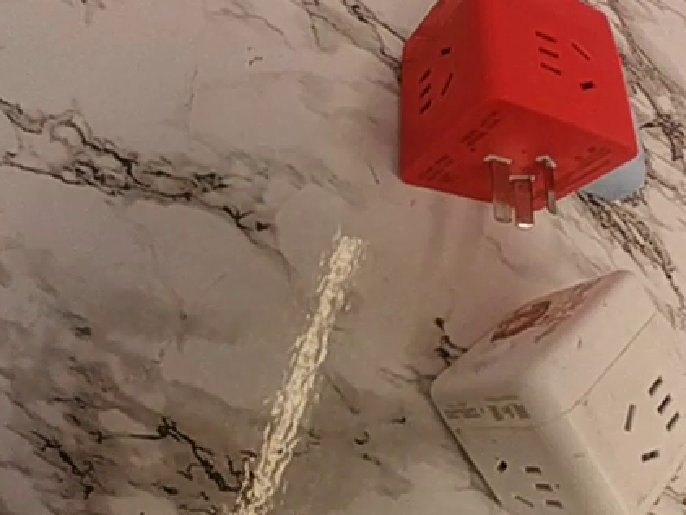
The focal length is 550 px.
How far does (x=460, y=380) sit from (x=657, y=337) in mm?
58

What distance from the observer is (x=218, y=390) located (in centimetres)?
15.0

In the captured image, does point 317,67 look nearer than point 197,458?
No

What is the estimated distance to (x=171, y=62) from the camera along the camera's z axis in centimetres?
17.4

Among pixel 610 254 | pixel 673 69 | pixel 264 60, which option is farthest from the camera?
pixel 673 69

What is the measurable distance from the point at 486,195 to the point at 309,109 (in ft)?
0.23

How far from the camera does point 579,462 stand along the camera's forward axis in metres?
0.12

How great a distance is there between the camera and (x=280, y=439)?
151 mm

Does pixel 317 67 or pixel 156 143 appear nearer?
pixel 156 143

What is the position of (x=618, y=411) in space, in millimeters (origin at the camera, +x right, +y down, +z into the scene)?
(70, 38, 123)

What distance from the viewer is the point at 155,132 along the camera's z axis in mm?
165

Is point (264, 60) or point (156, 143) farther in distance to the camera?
point (264, 60)

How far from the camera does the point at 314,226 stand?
0.17 metres

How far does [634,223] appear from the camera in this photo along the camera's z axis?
0.23m

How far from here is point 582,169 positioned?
16.7 centimetres

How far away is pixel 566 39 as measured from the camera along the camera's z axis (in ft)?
0.51

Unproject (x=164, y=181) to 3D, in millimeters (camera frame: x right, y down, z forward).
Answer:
(-54, -24, 162)

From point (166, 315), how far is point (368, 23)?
136 millimetres

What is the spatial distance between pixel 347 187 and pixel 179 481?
0.11 m

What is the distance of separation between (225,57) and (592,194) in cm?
15.5

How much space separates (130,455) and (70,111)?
0.350 feet

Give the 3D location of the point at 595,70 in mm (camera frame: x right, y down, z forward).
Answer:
(79, -61, 156)

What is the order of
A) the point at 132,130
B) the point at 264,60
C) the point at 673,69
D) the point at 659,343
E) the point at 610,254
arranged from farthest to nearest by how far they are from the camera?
the point at 673,69 → the point at 610,254 → the point at 264,60 → the point at 132,130 → the point at 659,343
